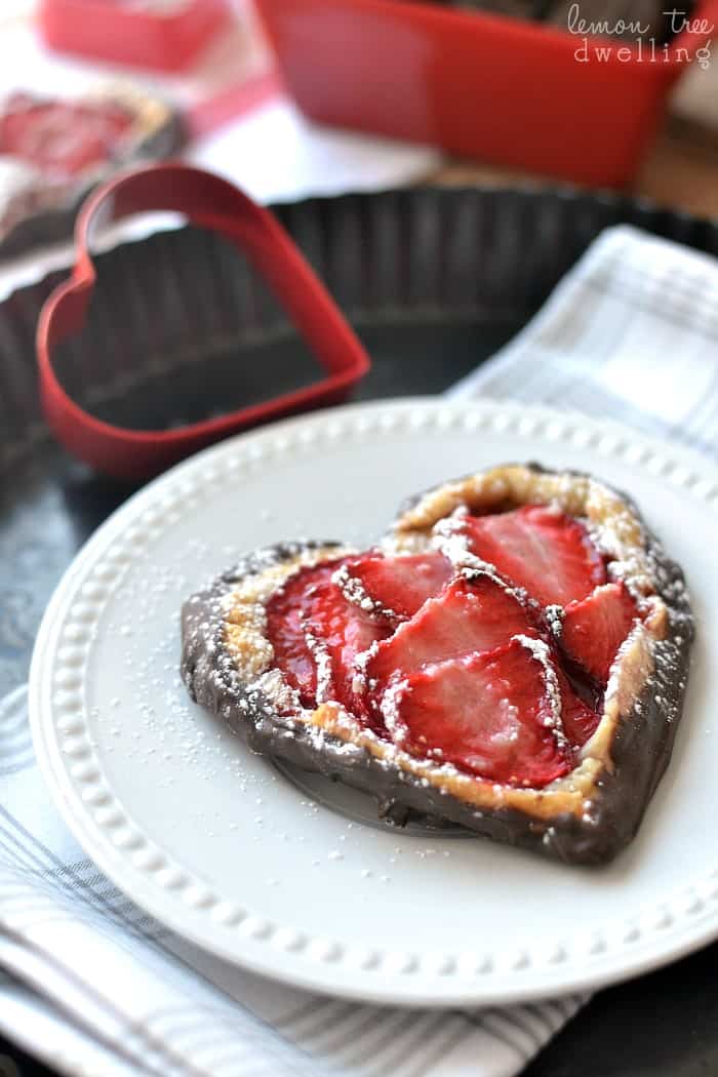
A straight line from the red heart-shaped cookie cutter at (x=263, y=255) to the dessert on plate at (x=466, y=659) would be six inches long.
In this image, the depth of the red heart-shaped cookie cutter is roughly eighteen inches.
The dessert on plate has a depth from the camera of thirteen inches.
